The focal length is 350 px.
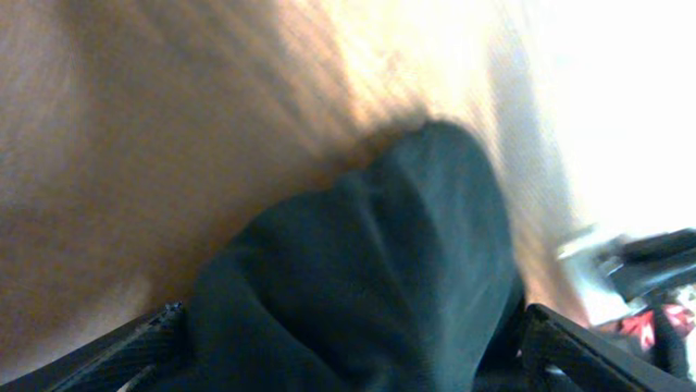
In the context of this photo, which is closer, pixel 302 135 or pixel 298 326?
pixel 298 326

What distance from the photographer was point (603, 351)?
0.068m

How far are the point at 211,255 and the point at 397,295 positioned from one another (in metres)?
0.070

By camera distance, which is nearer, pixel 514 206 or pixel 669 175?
pixel 514 206

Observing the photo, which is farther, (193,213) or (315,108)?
(315,108)

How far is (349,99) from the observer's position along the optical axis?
0.179m

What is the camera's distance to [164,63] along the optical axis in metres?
0.123

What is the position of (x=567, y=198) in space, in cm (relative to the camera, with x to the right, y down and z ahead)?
(23.9, 0.3, 38.9)

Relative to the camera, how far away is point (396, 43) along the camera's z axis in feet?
0.667

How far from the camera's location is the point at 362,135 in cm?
18.5

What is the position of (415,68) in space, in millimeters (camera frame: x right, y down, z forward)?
(39, -78, 215)

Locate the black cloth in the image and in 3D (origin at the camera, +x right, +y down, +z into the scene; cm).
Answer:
(381, 284), at (1.0, 2.9, 11.7)

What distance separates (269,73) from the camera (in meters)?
0.150

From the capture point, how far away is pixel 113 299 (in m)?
0.112

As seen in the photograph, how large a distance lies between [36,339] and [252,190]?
3.12 inches

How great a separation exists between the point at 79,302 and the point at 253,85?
97 mm

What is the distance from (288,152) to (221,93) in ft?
0.120

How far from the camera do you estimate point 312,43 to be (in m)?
0.165
